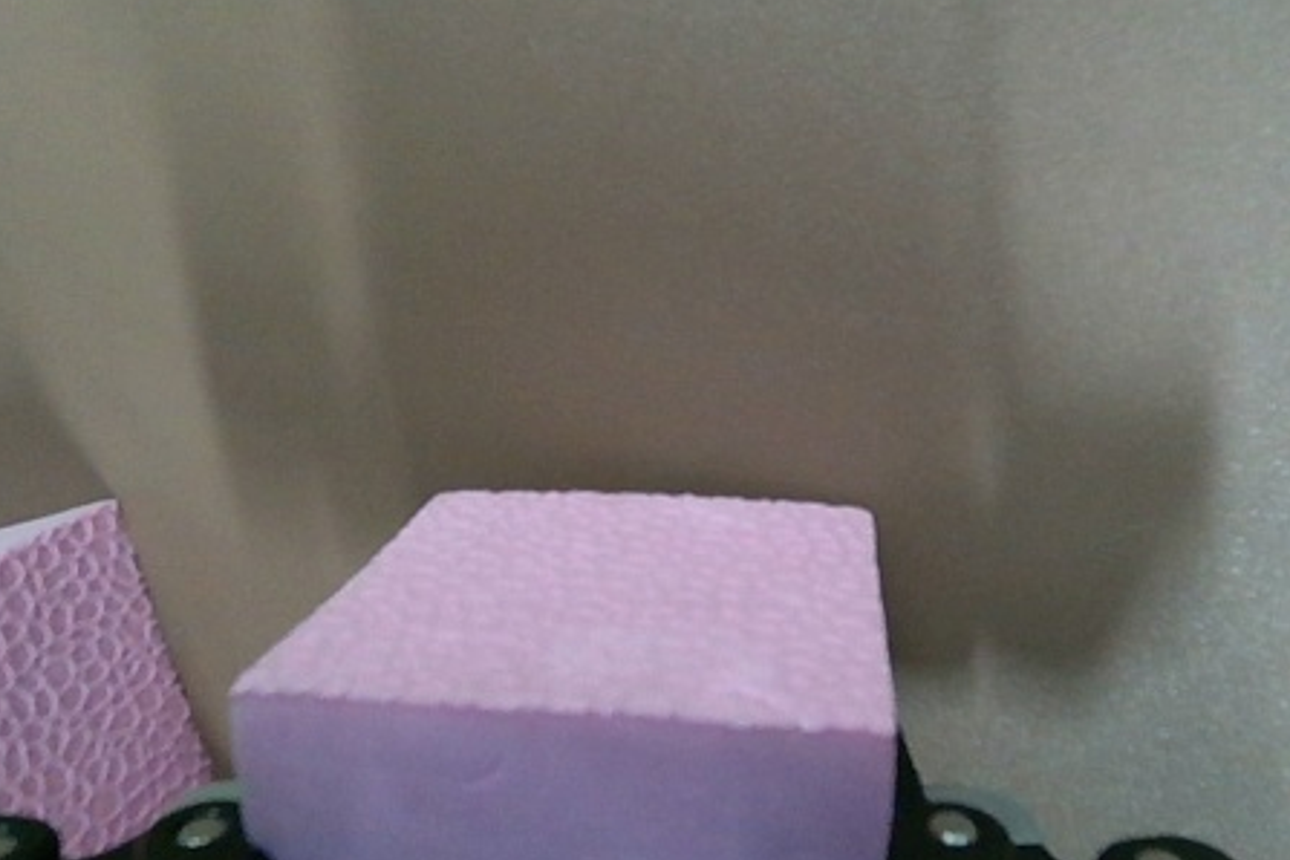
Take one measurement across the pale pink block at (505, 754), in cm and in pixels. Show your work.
True size ≈ 5.9 cm
Edge pixels: (238, 754), (893, 754)
Size in pixels = 893 − 238 = 655 px
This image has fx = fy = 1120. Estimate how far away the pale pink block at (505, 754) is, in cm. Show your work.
Distance = focal length × true size ÷ size in pixels = 1120 × 5.9 ÷ 655 = 10.1 cm
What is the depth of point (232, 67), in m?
0.163
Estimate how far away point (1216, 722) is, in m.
0.144
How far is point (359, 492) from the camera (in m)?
0.172
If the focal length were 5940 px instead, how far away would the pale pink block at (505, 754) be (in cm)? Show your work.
Distance = focal length × true size ÷ size in pixels = 5940 × 5.9 ÷ 655 = 53.5 cm
